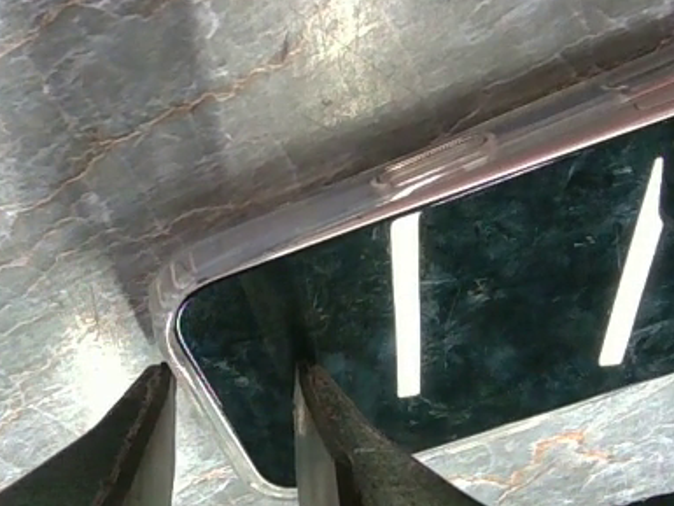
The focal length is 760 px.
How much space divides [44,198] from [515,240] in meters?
0.082

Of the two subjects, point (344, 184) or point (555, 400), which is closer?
point (344, 184)

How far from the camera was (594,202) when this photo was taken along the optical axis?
137 millimetres

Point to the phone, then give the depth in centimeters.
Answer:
(576,268), 14.7 centimeters

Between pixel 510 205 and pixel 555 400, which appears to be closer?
pixel 510 205

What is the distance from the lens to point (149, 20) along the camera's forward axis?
113mm

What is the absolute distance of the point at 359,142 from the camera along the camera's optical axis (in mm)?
135

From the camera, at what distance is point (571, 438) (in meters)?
0.208

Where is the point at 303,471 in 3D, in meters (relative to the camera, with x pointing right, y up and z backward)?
(-0.006, -0.036, -0.124)

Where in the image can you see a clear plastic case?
(541, 128)

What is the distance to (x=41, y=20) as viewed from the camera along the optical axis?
0.355ft

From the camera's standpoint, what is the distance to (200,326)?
0.135 metres

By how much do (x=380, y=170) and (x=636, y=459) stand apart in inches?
5.28

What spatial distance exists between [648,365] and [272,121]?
0.326 ft

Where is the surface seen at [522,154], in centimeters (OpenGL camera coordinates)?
(3.0, 1.6, -13.0)

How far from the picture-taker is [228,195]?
0.441 ft

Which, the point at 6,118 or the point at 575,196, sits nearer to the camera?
the point at 6,118

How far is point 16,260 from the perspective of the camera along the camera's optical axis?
13.0 cm

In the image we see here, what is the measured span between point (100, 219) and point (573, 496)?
165mm
